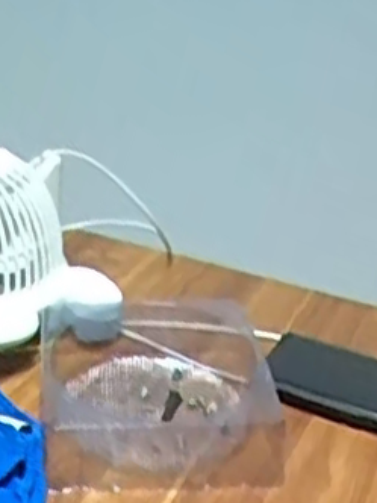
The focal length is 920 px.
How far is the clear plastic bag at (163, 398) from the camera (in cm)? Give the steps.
Edges: (40, 407), (282, 407)
Physical size: about 18.3 cm
Apparent size = 282 - 40 = 242 px
Depth = focal length * physical size / apparent size = 920 * 18.3 / 242 = 69.6 cm
